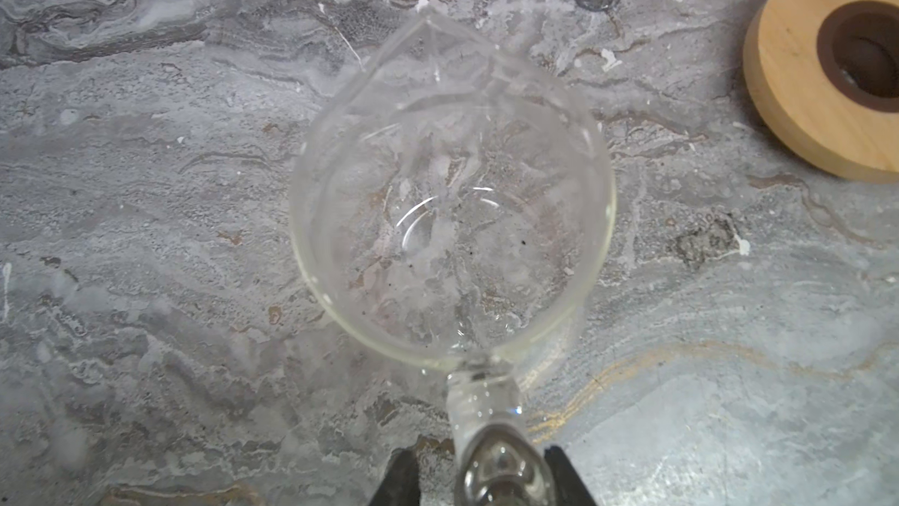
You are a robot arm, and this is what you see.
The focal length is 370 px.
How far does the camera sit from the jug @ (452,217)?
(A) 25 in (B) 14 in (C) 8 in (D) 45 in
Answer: C
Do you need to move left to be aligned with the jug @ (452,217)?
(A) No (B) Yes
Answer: B
